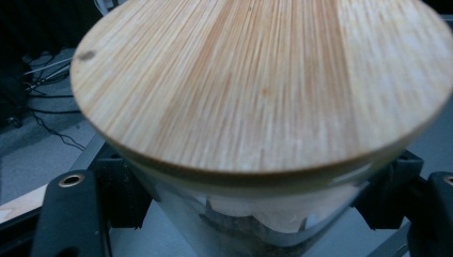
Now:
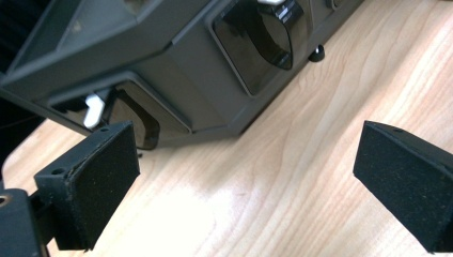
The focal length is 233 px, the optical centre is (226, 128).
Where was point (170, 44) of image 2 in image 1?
out of view
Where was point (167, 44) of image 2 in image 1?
out of view
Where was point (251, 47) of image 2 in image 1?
out of view
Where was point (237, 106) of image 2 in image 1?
out of view
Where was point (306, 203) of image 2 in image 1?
out of view
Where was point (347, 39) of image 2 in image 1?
out of view
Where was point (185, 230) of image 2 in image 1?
out of view
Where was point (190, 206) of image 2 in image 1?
out of view
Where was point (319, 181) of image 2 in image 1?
out of view
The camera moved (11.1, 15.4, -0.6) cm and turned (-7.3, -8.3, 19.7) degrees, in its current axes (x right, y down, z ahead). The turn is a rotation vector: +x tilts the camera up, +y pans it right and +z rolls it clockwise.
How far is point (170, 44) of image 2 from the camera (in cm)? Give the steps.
Same point in image 1: out of view, so can't triangulate
Estimated depth ≈ 13.1 cm
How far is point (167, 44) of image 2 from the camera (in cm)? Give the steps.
Same point in image 1: out of view, so can't triangulate
Estimated depth ≈ 12.9 cm
